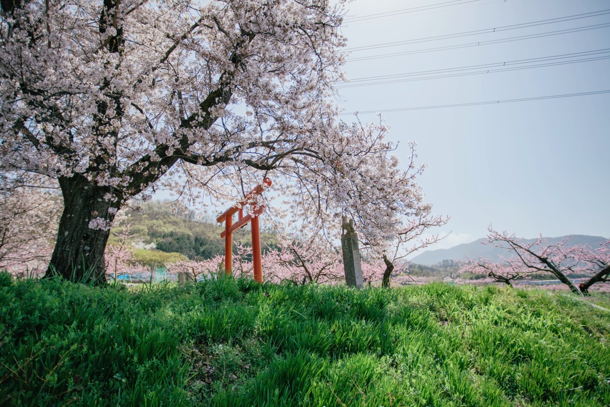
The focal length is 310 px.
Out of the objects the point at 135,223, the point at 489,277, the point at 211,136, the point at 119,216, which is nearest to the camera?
the point at 211,136

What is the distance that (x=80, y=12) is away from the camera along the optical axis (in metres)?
6.96

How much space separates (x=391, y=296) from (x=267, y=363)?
2638 mm

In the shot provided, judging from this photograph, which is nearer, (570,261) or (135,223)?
(570,261)

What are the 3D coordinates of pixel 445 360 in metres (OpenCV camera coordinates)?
(1.33, 1.49, 2.90)

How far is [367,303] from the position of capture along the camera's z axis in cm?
381

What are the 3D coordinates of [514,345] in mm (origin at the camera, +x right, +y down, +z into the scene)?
(2371, 1608, 3461)

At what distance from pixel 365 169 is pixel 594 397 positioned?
456 centimetres

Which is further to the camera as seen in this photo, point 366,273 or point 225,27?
point 366,273

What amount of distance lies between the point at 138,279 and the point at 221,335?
1.86m

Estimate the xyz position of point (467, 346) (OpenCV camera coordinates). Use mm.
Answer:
(1825, 1602, 3434)

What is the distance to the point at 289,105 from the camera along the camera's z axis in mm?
6277

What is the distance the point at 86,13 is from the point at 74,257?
5.55 m

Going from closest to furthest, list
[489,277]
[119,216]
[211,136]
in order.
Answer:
[211,136] → [119,216] → [489,277]

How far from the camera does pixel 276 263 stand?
37.9 ft

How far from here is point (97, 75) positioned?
17.6 ft

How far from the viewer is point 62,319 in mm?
2387

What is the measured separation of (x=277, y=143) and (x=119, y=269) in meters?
3.98

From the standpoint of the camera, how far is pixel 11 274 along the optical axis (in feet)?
12.3

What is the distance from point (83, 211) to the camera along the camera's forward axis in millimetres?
5867

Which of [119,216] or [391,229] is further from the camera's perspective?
[119,216]

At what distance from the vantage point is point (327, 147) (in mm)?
6035

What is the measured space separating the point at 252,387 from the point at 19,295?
2647 mm
